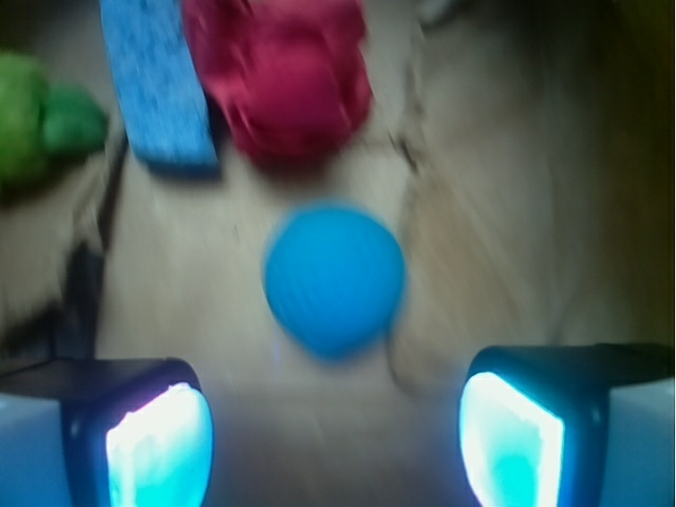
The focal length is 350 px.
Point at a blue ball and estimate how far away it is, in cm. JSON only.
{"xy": [335, 277], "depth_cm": 8.4}
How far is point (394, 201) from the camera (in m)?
0.122
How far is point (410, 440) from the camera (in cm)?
11.0
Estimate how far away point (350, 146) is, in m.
0.124
